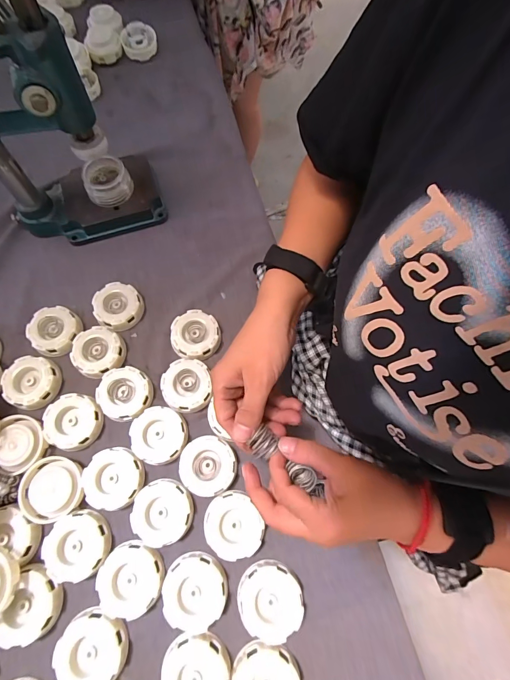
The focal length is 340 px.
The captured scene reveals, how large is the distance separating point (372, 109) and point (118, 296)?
34.1 centimetres

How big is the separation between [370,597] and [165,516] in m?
0.222

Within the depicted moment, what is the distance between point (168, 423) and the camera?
0.388 m

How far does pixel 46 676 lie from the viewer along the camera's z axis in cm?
31.9

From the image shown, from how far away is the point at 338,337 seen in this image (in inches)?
10.72

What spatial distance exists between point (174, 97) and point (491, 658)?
1.456m

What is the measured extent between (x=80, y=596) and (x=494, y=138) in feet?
1.619

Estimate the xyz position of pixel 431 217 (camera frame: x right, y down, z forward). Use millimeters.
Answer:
(100, -70, 201)

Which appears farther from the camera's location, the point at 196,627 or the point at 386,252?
the point at 196,627

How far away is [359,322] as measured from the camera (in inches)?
9.54

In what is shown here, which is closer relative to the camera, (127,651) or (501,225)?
(501,225)

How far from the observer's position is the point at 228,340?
0.441 meters

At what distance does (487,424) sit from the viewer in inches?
7.92

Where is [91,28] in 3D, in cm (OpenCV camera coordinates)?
(-30.0, -57.1, 59.9)

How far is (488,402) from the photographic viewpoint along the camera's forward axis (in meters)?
0.201

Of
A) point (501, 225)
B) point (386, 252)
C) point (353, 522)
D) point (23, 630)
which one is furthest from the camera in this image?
point (23, 630)

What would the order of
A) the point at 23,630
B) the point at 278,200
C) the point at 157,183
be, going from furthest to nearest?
1. the point at 278,200
2. the point at 157,183
3. the point at 23,630

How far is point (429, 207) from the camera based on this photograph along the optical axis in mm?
201

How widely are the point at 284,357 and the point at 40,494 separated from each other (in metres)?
0.300

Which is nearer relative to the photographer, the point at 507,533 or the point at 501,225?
the point at 501,225

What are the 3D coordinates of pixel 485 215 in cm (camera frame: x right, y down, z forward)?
(12.2, -6.7, 18.9)

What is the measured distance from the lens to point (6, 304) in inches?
17.30

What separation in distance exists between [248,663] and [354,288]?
352mm
